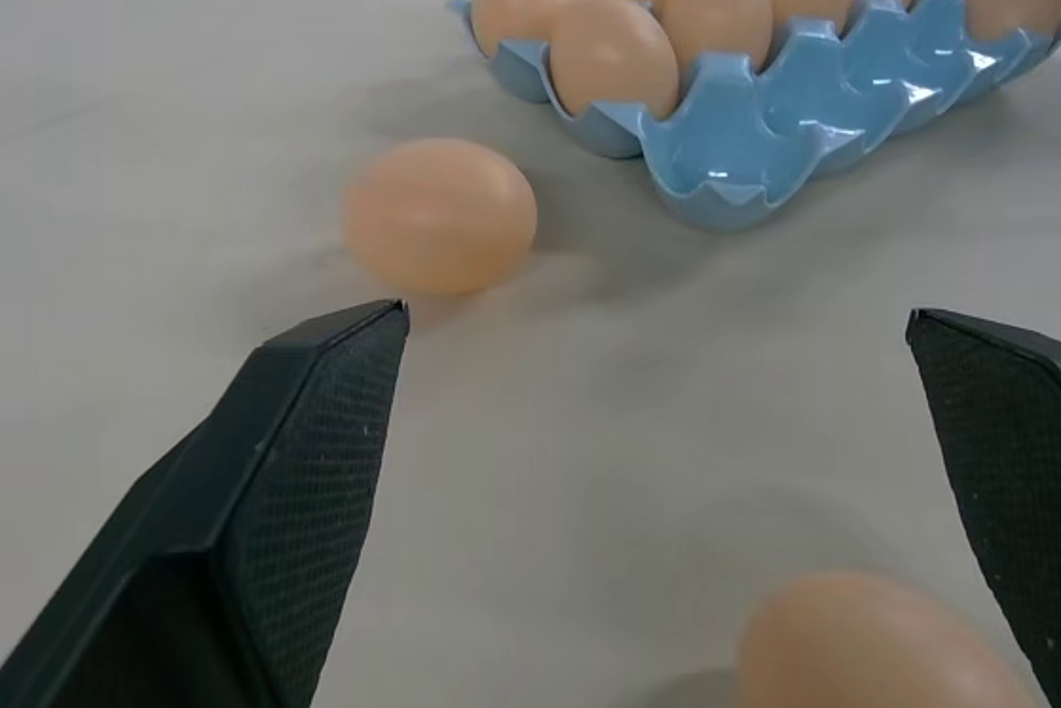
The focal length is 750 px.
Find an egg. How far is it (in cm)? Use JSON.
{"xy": [441, 213], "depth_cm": 17.7}
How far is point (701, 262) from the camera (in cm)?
22.0
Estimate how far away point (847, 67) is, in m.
0.265
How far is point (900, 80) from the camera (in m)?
0.268
